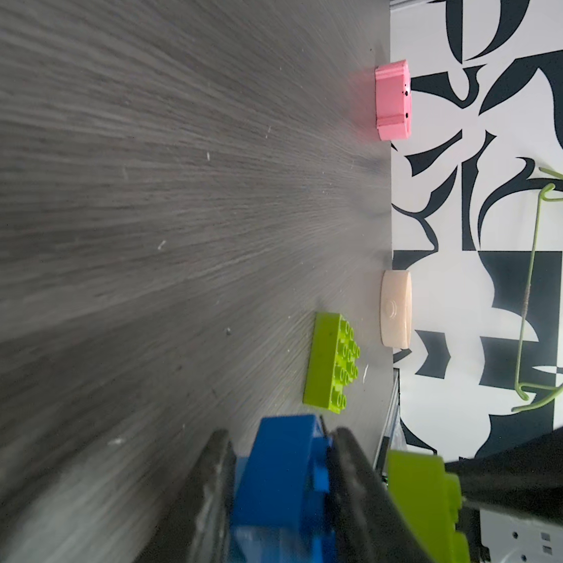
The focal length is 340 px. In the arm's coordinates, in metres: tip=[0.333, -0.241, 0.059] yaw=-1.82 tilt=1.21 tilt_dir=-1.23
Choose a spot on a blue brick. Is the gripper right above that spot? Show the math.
Blue brick: pixel (280, 464)
Going straight down, the gripper lands at: (275, 449)
Gap right in the picture ≈ -0.006 m
Gap up in the picture ≈ -0.001 m
Picture right, in the arm's axes = (cos(yaw), sin(yaw)) = (cos(-1.82), sin(-1.82)) = (-0.247, -0.969)
Picture up, in the arm's axes = (-sin(yaw), cos(yaw)) = (0.969, -0.247)
Move = gap right × picture right + gap up × picture up = -0.006 × (-0.247, -0.969) + (-0.001) × (0.969, -0.247) = (0.001, 0.006) m
New position = tip + move = (0.333, -0.241) + (0.001, 0.006) = (0.334, -0.235) m
Distance to move = √(0.001² + 0.006²) = 0.006 m
Lined up (within 0.02 m)? 0.006 < 0.02, so yes
